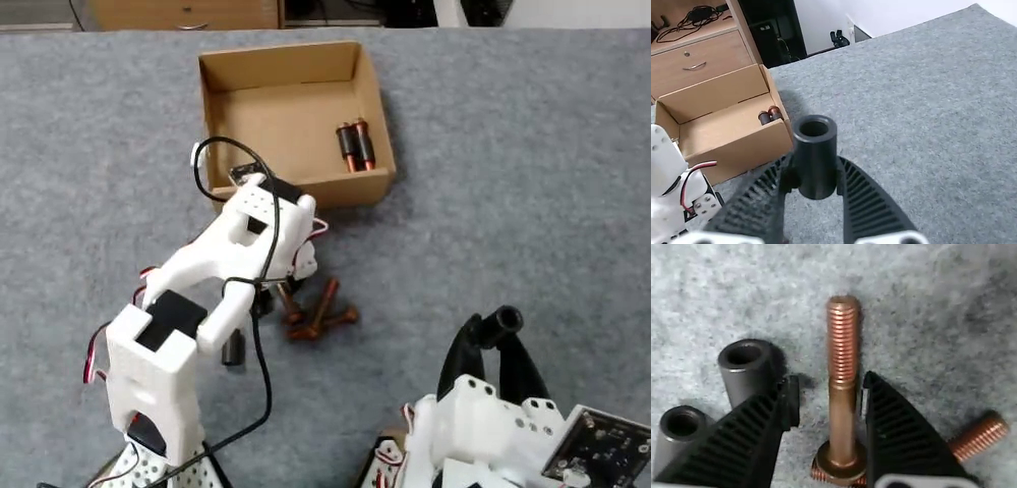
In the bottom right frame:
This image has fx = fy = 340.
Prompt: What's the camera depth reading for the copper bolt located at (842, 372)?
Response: Somewhere near 11.6 cm.

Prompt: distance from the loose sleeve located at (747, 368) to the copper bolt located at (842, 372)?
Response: Approximately 3.2 cm.

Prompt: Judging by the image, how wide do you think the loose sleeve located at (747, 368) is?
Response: Around 2.3 cm, I'd say.

